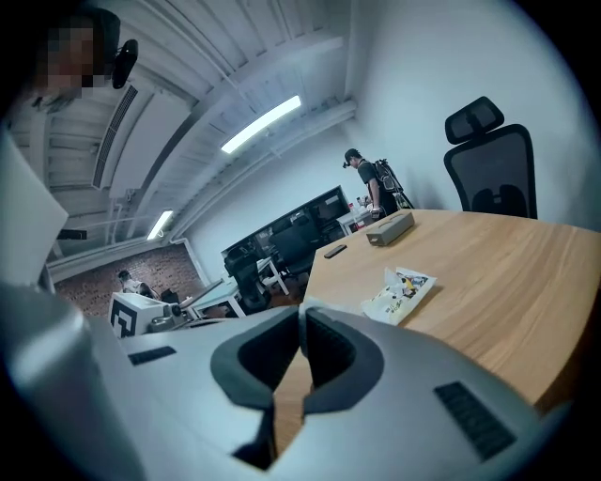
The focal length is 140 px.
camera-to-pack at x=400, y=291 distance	26 cm.
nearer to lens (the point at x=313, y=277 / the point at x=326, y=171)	The point at x=313, y=277.
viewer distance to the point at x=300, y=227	237 cm.
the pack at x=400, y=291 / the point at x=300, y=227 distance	215 cm.
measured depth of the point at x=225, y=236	349 cm.
